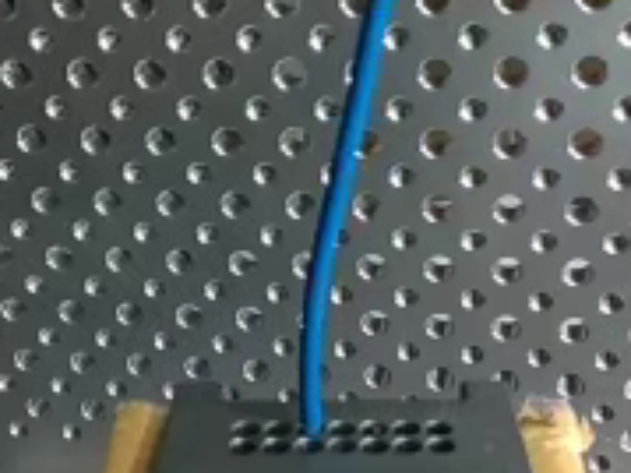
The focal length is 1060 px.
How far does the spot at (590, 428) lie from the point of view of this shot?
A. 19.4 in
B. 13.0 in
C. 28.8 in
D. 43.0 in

B.

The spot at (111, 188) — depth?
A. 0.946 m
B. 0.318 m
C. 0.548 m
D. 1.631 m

B.

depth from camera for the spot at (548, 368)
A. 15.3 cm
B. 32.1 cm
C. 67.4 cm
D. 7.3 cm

B.

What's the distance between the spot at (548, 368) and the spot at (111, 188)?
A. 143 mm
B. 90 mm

A.

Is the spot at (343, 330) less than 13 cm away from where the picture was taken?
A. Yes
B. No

B.

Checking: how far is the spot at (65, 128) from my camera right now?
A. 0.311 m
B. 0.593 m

A.

